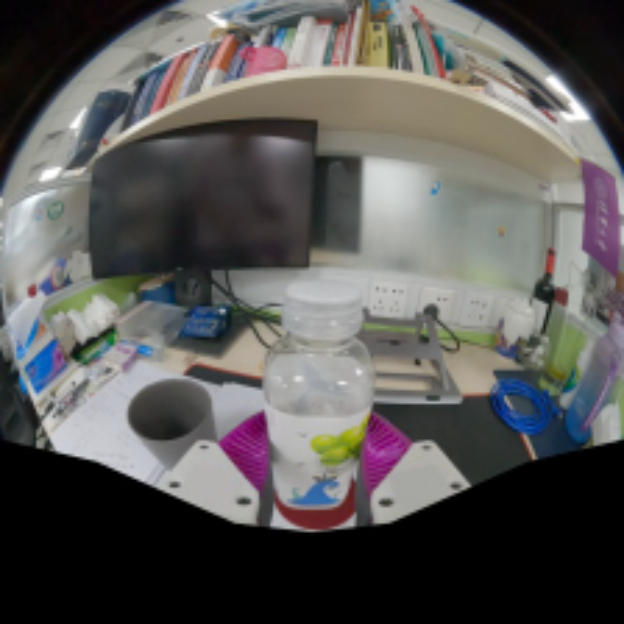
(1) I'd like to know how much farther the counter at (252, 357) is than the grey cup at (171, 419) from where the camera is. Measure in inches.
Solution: Something like 9.4 inches.
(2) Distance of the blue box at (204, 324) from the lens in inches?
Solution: Depth: 18.7 inches.
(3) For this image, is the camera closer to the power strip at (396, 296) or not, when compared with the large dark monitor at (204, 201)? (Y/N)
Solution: N.
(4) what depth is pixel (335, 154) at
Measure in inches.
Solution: It's roughly 17.5 inches from the lens.
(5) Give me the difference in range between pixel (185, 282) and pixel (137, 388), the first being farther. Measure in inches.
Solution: 9.1 inches behind.
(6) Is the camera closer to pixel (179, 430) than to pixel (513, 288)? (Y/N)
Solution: Y.
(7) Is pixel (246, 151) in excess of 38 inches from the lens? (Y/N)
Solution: N.
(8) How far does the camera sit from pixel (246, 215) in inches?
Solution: Approximately 17.2 inches.
